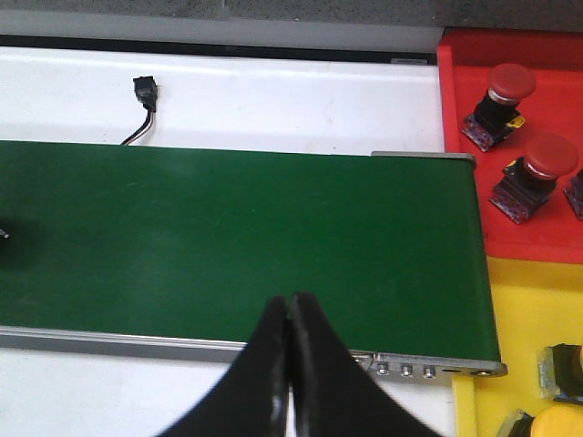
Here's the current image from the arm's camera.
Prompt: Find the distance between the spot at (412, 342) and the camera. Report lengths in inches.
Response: Roughly 10.9 in.

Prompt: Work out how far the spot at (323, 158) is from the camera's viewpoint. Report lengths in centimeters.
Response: Roughly 34.4 cm.

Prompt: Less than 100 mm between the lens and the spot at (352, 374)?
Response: Yep.

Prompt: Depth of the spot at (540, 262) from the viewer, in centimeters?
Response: Roughly 33.7 cm.

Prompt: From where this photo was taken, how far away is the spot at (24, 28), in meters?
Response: Roughly 0.503 m.

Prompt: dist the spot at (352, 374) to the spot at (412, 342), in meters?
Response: Roughly 0.218 m.

